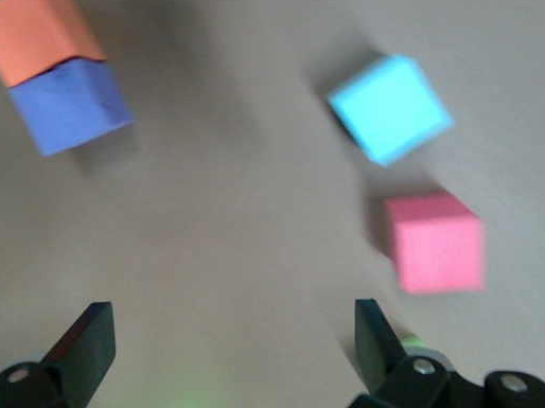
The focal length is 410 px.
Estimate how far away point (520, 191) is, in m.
0.359
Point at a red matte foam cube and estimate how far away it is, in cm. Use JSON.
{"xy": [34, 29], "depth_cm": 30.9}
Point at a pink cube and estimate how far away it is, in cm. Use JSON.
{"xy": [437, 233], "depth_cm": 31.4}
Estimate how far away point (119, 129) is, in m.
0.385
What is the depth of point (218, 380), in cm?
43.5
